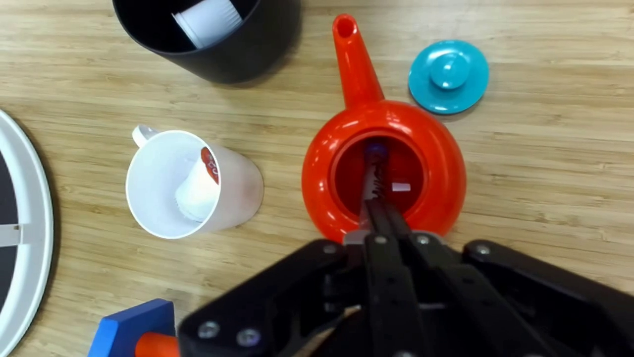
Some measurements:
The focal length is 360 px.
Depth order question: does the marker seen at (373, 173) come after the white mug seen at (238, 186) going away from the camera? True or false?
false
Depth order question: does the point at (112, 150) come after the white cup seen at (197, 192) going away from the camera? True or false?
true
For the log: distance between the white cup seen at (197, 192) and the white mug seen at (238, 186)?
approx 3.4 cm
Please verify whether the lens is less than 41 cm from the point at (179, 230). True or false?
true
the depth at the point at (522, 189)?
Roughly 26.3 cm.
